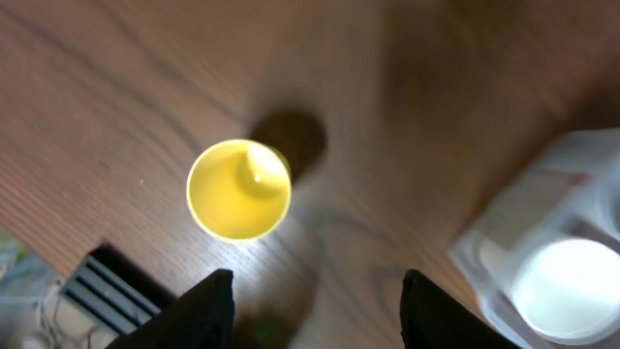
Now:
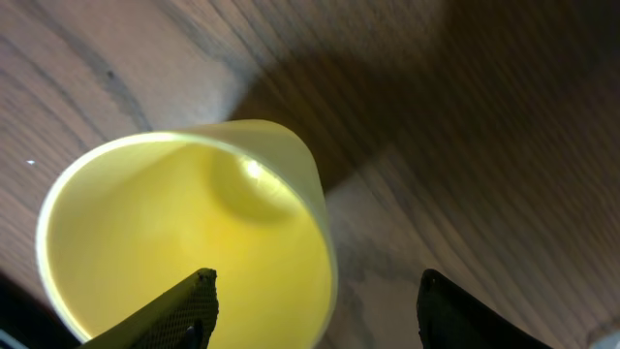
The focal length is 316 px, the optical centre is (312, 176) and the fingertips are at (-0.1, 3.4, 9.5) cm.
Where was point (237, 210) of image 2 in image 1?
[249, 193]
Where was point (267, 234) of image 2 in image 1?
[262, 204]
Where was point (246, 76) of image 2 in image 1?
[250, 126]
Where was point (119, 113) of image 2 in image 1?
[189, 151]
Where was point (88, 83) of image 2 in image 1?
[174, 137]
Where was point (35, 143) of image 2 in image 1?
[145, 171]
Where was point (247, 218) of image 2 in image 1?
[253, 196]
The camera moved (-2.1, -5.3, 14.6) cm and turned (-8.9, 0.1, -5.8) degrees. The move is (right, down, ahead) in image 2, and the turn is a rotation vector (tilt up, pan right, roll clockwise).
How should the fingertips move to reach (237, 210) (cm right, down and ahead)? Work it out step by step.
Same point in image 1: (249, 193)
Lens distortion: small
Without the rotation = (249, 193) rotated by (8.9, -0.1, 5.8) degrees = (249, 137)
Disparity in y = 137 − 210 = -73 px
Pixels from centre = 137 − 176 = -39 px
Depth = (focal length × move down − pixels from centre × move ahead) / disparity = (316 × (-5.3) − (-39) × 14.6) / (-73) = (-1674.8 − (-569.4)) / (-73) = -1105.4 / (-73) = 15.1 cm
Right of the camera = (x − centre x) × depth / focal length = (237 − 312) × 15.1 / 316 = -3.6 cm
Down from the camera = (y − centre y) × depth / focal length = (210 − 176) × 15.1 / 316 = 1.6 cm
Offset = (right, down, depth) − fingertips = (-3.6, 1.6, 15.1) − (-0.1, 3.4, 9.5) = (-3.5, -1.8, 5.6) cm
Between the fingers? no
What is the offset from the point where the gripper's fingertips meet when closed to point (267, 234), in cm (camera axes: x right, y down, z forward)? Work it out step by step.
Same point in image 1: (262, 204)
Lens distortion: small
Without the rotation = (262, 204) rotated by (8.9, -0.1, 5.8) degrees = (261, 150)
Disparity in y = 150 − 234 = -84 px
Pixels from centre = 150 − 176 = -26 px
Depth = (focal length × move down − pixels from centre × move ahead) / disparity = (316 × (-5.3) − (-26) × 14.6) / (-84) = (-1674.8 − (-379.6)) / (-84) = -1295.2 / (-84) = 15.4 cm
Right of the camera = (x − centre x) × depth / focal length = (267 − 312) × 15.4 / 316 = -2.2 cm
Down from the camera = (y − centre y) × depth / focal length = (234 − 176) × 15.4 / 316 = 2.8 cm
Offset = (right, down, depth) − fingertips = (-2.2, 2.8, 15.4) − (-0.1, 3.4, 9.5) = (-2.1, -0.6, 5.9) cm
Between the fingers? no
